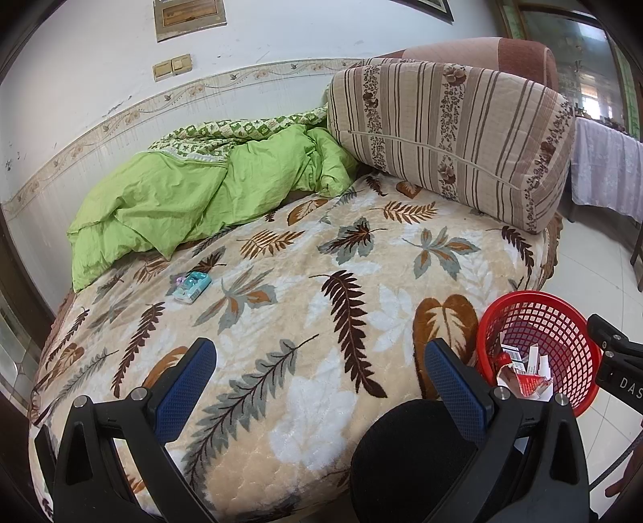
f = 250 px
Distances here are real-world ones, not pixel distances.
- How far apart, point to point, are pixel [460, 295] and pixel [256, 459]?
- Approximately 333 mm
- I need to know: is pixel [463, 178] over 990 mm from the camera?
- No
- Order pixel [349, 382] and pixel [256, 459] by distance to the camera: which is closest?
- Pixel [256, 459]
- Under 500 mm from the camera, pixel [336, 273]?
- Yes
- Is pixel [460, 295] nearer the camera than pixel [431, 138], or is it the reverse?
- Pixel [460, 295]
